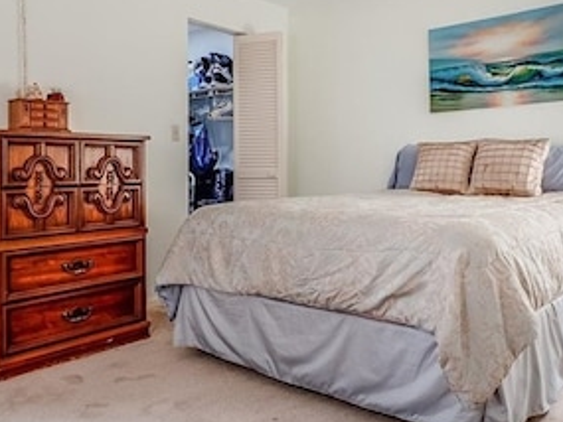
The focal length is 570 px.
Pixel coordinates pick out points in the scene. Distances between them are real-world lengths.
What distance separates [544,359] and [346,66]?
308 cm

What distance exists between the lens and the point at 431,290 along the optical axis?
196 centimetres

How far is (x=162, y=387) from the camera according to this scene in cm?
254

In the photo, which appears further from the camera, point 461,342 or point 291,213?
point 291,213

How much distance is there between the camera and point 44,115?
2.97 metres

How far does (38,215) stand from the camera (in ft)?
9.10

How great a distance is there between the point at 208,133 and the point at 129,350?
2.93 meters

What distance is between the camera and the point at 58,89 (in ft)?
10.9

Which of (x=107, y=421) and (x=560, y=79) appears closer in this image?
(x=107, y=421)

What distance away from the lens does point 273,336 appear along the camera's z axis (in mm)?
2533

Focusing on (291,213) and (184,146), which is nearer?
(291,213)

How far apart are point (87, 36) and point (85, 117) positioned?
0.51 m

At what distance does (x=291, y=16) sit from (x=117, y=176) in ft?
8.84

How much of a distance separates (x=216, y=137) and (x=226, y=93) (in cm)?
44

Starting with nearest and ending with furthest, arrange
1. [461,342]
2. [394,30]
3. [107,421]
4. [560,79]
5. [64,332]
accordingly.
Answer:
[461,342] → [107,421] → [64,332] → [560,79] → [394,30]

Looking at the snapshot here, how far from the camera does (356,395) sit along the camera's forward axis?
226 cm

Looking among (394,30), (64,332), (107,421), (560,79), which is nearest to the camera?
(107,421)

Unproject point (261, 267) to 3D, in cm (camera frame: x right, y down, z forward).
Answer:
(-9, 24, 251)

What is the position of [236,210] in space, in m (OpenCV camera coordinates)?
(-0.22, -0.01, 2.73)

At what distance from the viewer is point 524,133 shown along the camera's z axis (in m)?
3.84

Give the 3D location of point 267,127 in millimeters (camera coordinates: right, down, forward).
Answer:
(-116, -677, 4462)

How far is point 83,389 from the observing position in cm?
251

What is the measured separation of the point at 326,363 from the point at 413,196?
56.5 inches
